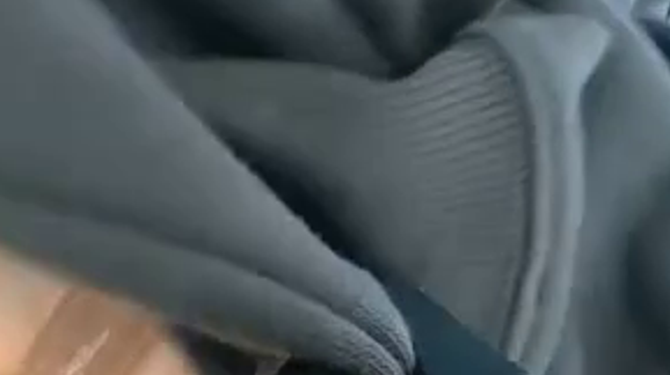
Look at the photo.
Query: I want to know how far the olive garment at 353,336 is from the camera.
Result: Looks like 8.3 cm.
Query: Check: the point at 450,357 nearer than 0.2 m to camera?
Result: yes
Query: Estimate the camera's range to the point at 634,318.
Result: The depth is 15.5 cm.
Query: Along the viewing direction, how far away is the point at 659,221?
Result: The depth is 15.6 cm.
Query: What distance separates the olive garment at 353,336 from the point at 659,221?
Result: It's about 9.8 cm.
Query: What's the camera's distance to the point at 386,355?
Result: About 8.2 cm from the camera.
